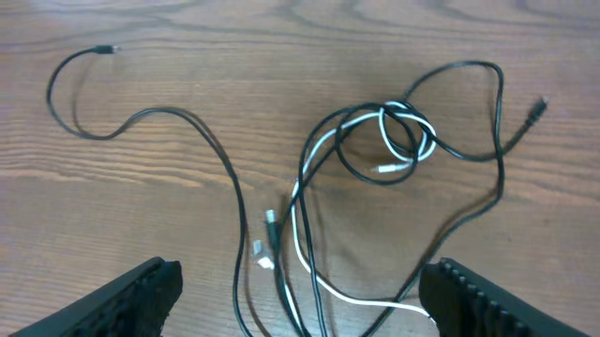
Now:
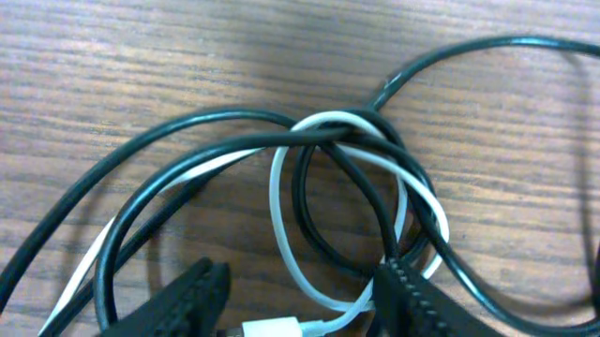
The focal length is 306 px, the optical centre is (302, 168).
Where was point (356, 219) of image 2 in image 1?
[405, 129]
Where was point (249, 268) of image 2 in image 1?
[369, 144]
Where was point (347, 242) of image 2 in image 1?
[402, 136]
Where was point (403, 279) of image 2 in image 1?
on the gripper
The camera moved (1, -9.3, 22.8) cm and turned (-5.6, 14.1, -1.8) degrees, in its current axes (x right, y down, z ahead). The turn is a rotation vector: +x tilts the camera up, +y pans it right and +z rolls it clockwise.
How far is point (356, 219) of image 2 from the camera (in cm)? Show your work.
Match in image 1: (405, 129)
Lens distortion: small
Corrected for the turn = (405, 129) rotated by (5.6, -14.1, 1.8) degrees = (329, 103)
Parallax in y = 103 − 219 = -116 px
Pixels from centre = 103 − 168 = -65 px
Depth = (focal length × move down − pixels from centre × move ahead) ÷ parallax = (306 × (-9.3) − (-65) × 22.8) ÷ (-116) = (-2845.8 − (-1482)) ÷ (-116) = -1363.8 ÷ (-116) = 11.8 cm
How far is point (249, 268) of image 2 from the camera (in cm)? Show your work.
Match in image 1: (369, 144)
Lens distortion: small
Corrected for the turn = (369, 144) rotated by (5.6, -14.1, 1.8) degrees = (294, 115)
Parallax in y = 115 − 268 = -153 px
Pixels from centre = 115 − 168 = -53 px
Depth = (focal length × move down − pixels from centre × move ahead) ÷ parallax = (306 × (-9.3) − (-53) × 22.8) ÷ (-153) = (-2845.8 − (-1208.4)) ÷ (-153) = -1637.4 ÷ (-153) = 10.7 cm
